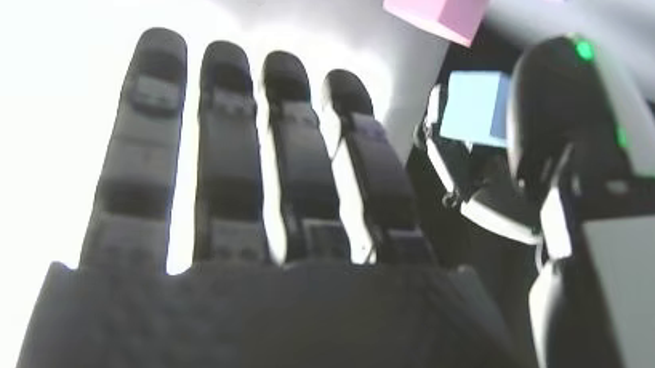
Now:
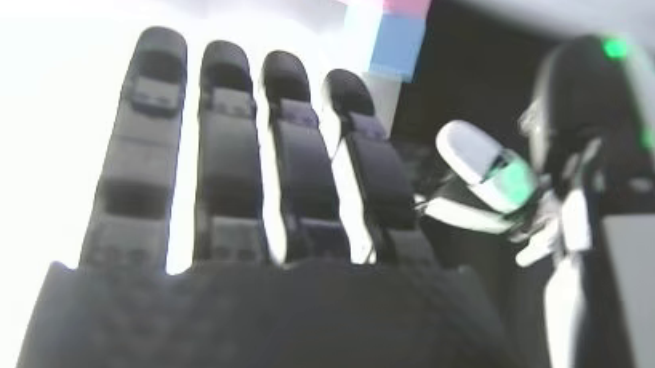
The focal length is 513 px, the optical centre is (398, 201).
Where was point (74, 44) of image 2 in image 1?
[125, 22]
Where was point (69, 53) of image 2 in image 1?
[119, 31]
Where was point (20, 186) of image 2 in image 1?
[51, 155]
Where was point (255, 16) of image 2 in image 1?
[300, 19]
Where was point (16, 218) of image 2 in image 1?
[42, 187]
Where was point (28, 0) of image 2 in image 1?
out of view
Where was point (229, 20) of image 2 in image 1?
[276, 19]
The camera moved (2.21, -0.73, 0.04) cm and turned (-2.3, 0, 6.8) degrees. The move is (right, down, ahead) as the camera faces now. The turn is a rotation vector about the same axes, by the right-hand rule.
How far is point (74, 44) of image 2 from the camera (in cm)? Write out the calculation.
In image 1: (125, 22)
Lens distortion: too large to triangulate
Depth ~ 39.4 cm
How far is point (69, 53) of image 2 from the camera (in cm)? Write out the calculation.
In image 1: (119, 31)
Lens distortion: too large to triangulate
Depth ~ 39.4 cm
